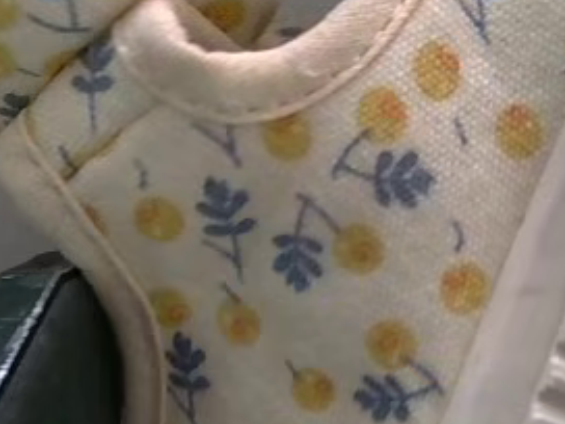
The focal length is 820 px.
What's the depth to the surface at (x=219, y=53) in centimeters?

8.3 centimeters

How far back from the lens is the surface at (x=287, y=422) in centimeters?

8.5 centimeters

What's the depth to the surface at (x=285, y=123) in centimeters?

8.1 centimeters

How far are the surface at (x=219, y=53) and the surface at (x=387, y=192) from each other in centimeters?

2.2 centimeters

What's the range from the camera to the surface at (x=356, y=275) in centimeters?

8.0 centimeters

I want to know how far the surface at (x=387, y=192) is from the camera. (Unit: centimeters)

7.8 centimeters

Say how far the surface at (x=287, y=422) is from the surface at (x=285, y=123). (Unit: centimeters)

3.1 centimeters

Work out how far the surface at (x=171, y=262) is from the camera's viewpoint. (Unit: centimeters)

8.7 centimeters

